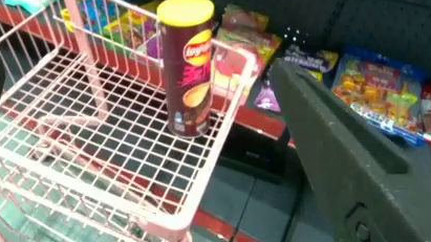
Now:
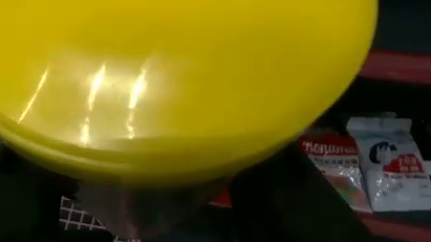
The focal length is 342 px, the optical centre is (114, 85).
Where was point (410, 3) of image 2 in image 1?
out of view
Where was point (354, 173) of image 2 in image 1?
out of view
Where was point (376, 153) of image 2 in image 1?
out of view
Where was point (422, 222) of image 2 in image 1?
out of view
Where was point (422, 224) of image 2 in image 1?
out of view
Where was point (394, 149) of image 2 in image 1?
out of view
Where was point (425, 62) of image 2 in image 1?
out of view
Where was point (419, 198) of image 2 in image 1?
out of view
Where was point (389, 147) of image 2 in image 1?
out of view
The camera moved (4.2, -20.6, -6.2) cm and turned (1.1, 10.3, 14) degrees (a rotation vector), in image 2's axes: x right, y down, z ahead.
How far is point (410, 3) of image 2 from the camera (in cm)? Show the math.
Same point in image 1: out of view, so can't triangulate
Depth ≈ 56.4 cm
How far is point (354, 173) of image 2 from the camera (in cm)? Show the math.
Same point in image 1: out of view, so can't triangulate
Depth ≈ 75.6 cm
